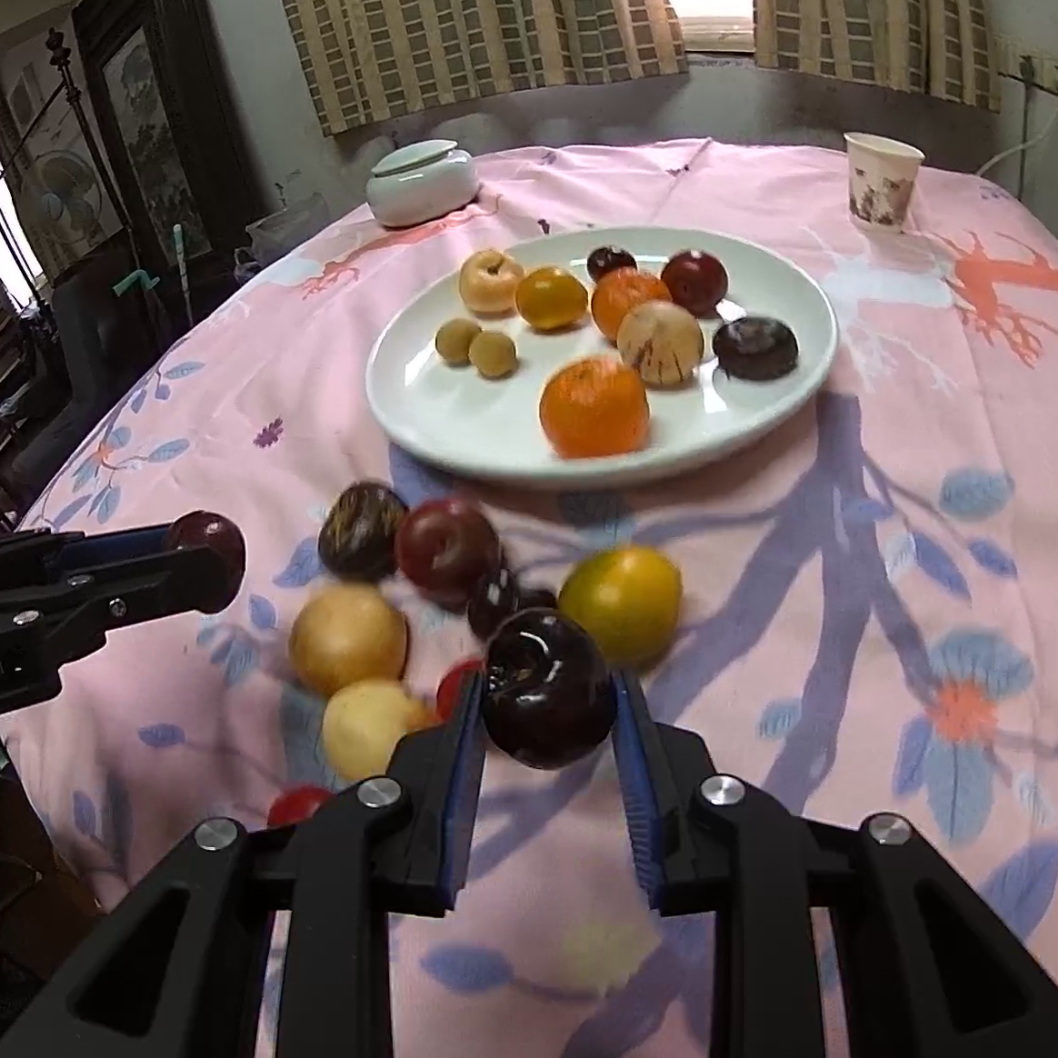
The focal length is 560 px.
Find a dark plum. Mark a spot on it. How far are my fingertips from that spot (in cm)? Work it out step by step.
Where the fingertips would meet: at (558, 699), depth ≈ 12.9 cm
Dark plum: at (549, 688), depth ≈ 10.6 cm
Forward = object depth - fingertip depth = 10.6 - 12.9 = -2.3 cm
Right of the fingertips ≈ -0.2 cm
Down from the fingertips ≈ -0.9 cm
Total distance = sqrt(forward^2 + right^2 + down^2) = sqrt((-2.3)^2 + (-0.2)^2 + (-0.9)^2) = 2.5 cm
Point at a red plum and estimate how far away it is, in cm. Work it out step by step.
Location: (444, 549)
Edges: (406, 515), (485, 579)
Size in pixels = sqrt((485 - 406)^2 + (579 - 515)^2) = 102 px
Actual size ≈ 3.8 cm
Distance = focal length * actual size / size in pixels = 560 * 3.8 / 102 = 20.9 cm
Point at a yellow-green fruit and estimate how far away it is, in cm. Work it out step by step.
Location: (620, 602)
Edges: (589, 557), (672, 645)
Size in pixels = sqrt((672 - 589)^2 + (645 - 557)^2) = 121 px
Actual size ≈ 3.9 cm
Distance = focal length * actual size / size in pixels = 560 * 3.9 / 121 = 18.0 cm
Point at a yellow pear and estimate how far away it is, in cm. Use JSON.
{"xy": [347, 638], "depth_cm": 18.2}
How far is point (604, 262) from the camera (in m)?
0.330
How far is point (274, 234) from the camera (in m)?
0.991
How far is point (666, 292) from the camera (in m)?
0.277
